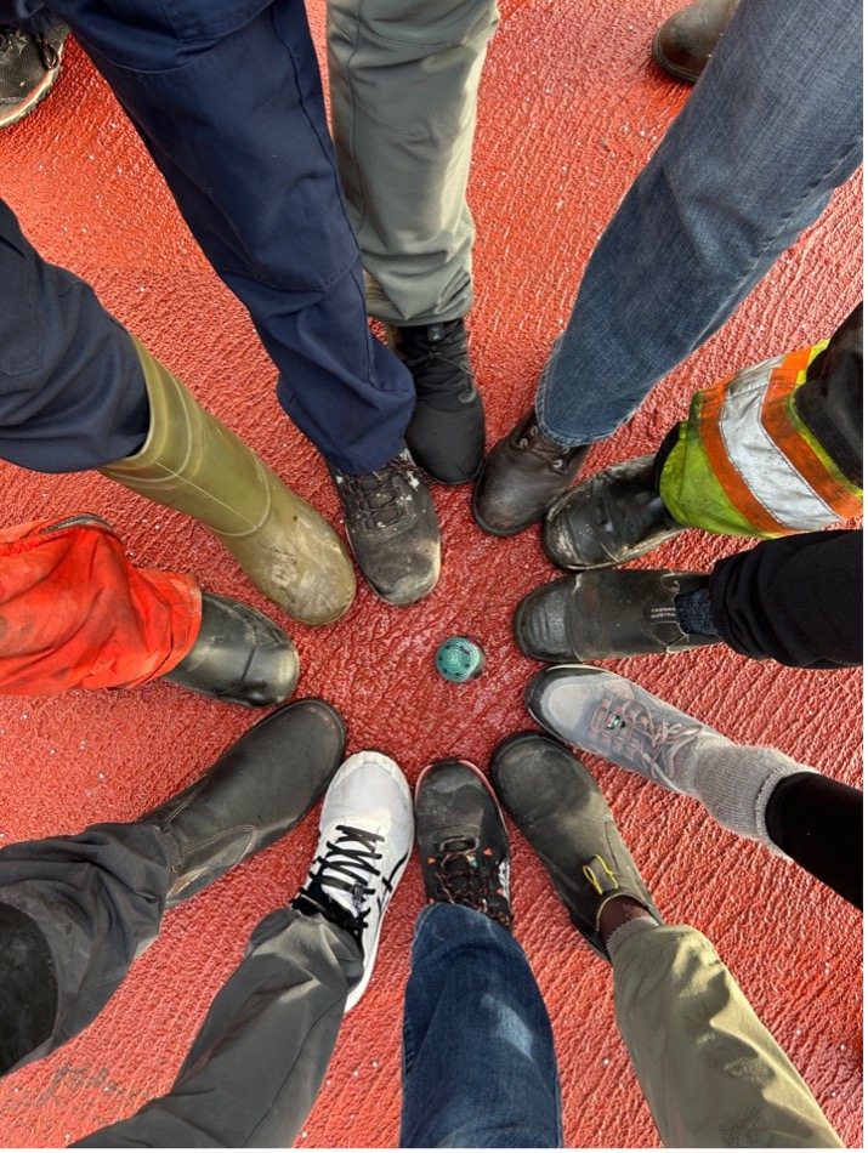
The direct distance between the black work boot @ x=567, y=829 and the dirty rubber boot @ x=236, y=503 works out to 48.3 cm.
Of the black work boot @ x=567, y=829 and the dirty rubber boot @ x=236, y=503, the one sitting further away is the black work boot.
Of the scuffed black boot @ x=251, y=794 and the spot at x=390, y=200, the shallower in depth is the spot at x=390, y=200.
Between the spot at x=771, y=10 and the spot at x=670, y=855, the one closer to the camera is the spot at x=771, y=10.
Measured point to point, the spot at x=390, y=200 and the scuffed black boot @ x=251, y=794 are 59.8 cm apart.
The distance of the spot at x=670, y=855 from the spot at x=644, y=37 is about 100.6 cm.
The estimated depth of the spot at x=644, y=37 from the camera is 105.7 cm.
